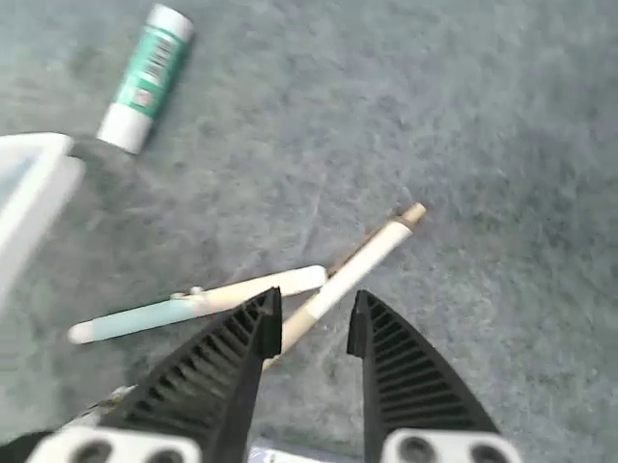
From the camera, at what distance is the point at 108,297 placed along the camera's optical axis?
24.6 centimetres

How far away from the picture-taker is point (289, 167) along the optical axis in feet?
0.782

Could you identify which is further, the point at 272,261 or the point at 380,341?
the point at 272,261

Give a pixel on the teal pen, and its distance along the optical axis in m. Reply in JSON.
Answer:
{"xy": [183, 310], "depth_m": 0.229}

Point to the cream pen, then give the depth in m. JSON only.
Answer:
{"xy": [372, 252], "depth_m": 0.218}

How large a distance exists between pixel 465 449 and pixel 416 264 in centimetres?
15.0

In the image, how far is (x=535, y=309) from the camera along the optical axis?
21.1 centimetres

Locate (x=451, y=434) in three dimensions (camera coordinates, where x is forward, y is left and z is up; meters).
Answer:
(0.077, -0.023, -0.036)

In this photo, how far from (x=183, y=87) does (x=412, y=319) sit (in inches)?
7.14

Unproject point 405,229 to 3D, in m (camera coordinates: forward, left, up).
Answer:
(0.217, -0.044, 0.001)

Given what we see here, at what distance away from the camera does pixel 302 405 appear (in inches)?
8.81

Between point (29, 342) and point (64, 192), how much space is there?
0.295ft

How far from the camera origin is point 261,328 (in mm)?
117

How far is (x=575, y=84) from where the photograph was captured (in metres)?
0.219

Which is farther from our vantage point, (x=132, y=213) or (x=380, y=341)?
(x=132, y=213)

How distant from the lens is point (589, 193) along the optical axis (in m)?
0.212

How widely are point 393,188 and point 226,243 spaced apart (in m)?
0.095

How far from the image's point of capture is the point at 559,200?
8.42 inches
